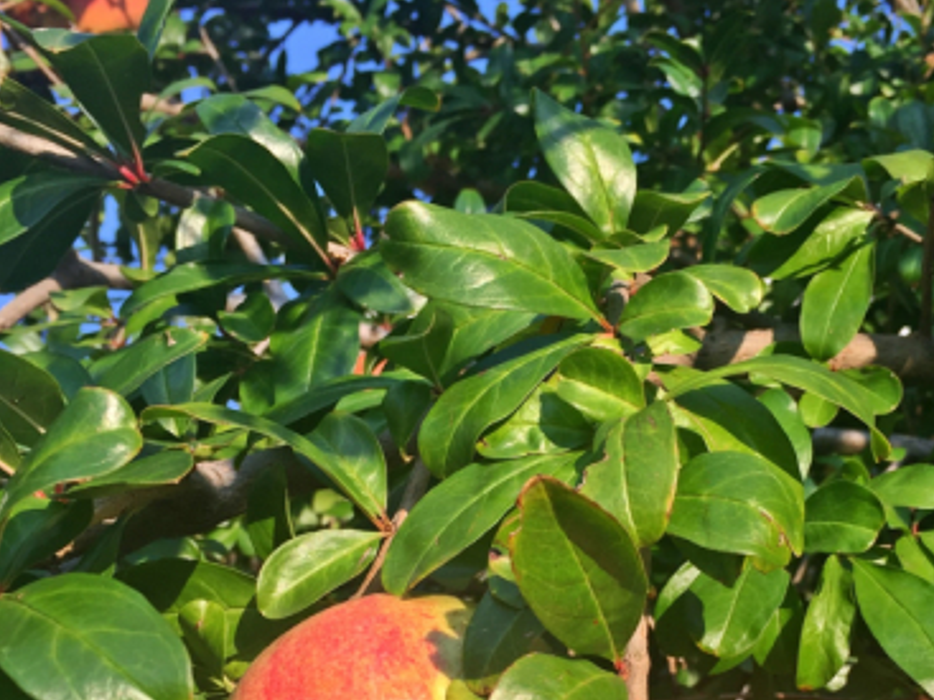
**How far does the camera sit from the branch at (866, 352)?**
21.5 inches.

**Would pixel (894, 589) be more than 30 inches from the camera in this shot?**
No.

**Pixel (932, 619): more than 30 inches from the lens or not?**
No.

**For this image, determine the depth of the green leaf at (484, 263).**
16.7 inches.

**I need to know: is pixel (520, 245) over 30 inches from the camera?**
No.

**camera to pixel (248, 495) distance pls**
19.0 inches.

